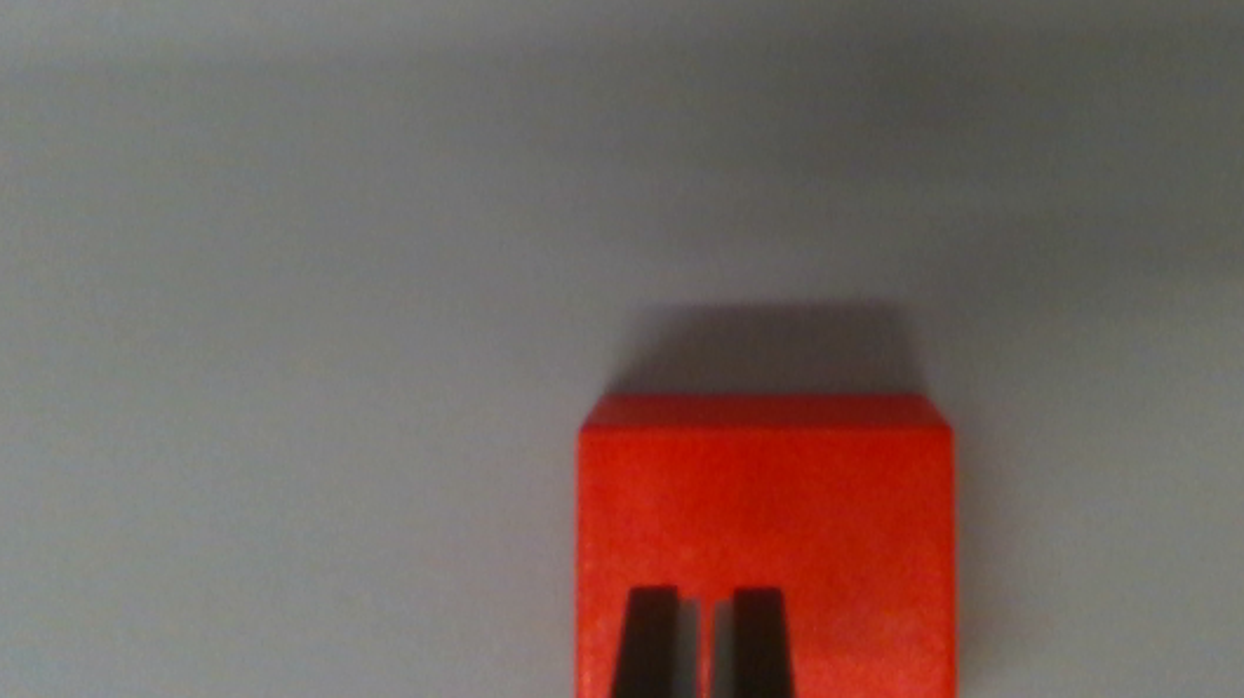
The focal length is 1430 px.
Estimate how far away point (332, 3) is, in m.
0.189
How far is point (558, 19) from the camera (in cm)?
18.9
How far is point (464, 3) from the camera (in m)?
0.189
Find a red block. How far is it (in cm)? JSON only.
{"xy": [807, 497], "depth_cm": 16.7}
